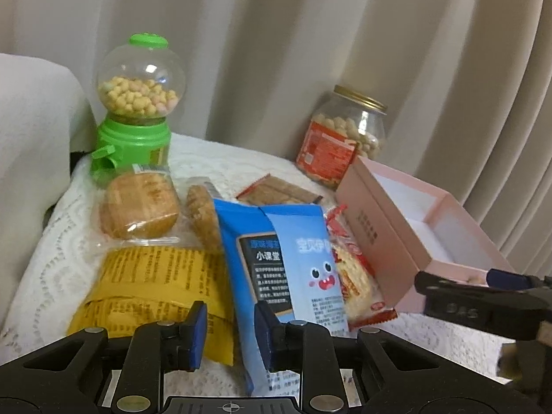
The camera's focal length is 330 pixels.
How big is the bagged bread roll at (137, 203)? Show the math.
Real size: about 6.4 cm
Edges: (100, 203), (179, 203)
Size in the image = 179 - 100 = 79 px
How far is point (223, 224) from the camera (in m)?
0.21
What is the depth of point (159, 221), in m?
0.24
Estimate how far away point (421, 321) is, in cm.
30.0
